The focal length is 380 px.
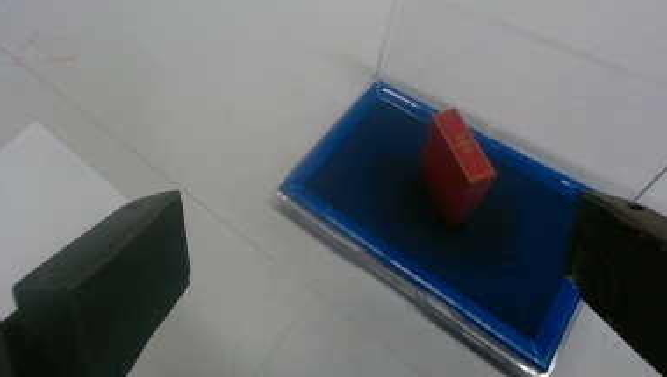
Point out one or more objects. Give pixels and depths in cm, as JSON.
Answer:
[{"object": "red block", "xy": [455, 169], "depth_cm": 14.0}, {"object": "shallow blue case", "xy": [495, 277], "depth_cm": 15.7}]

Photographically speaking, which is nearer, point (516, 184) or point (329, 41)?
point (516, 184)

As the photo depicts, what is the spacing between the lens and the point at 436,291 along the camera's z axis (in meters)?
0.156

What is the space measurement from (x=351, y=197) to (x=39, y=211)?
0.173m

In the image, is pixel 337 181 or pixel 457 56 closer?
pixel 337 181

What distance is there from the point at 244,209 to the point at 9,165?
15.0 cm

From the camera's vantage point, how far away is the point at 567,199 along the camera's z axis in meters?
0.170

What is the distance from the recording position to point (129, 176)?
8.49 inches

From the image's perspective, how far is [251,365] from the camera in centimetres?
16.5

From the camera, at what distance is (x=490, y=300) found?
15.3cm

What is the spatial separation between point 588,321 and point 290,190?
14.2 centimetres

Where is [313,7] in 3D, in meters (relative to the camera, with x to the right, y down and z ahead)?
(-0.014, -0.129, 0.268)

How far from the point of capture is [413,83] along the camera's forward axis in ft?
0.746

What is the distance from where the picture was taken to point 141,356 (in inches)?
6.73

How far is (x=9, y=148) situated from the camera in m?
0.233

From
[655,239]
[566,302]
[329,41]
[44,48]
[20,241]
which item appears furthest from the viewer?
[44,48]

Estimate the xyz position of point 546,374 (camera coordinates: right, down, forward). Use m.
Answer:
(0.079, 0.069, 0.141)

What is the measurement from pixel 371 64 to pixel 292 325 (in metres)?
0.160
